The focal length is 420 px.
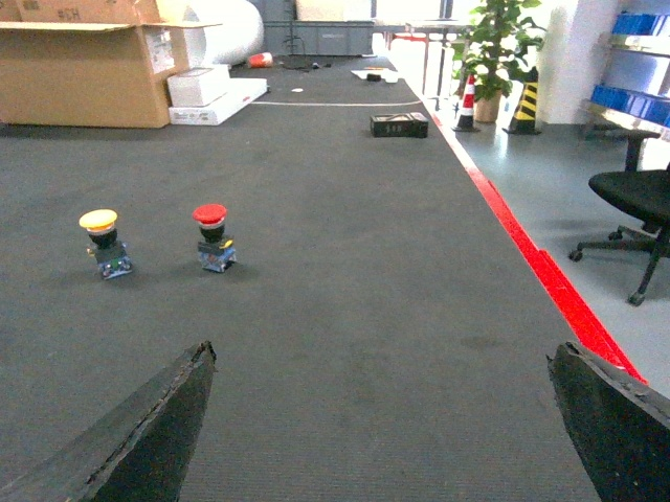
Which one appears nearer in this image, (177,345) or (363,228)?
(177,345)

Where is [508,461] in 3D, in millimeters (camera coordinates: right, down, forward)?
(126, 153, 317)

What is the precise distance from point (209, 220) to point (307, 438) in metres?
0.280

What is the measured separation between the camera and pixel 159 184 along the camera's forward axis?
2.637 feet

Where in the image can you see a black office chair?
[633, 204]

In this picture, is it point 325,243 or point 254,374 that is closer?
point 254,374

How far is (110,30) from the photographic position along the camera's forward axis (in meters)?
0.955

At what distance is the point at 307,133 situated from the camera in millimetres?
1126

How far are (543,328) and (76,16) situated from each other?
1264 millimetres

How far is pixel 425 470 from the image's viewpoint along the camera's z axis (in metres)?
0.311

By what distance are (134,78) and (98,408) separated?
99.8cm

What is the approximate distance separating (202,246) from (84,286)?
0.483 feet

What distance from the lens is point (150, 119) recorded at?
3.737ft

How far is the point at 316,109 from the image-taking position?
1.377m

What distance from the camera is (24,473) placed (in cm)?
30.7

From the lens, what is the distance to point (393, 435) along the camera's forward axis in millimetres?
336

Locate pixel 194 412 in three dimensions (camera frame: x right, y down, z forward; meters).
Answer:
(-0.032, 0.033, 0.090)

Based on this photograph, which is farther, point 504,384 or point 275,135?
point 275,135
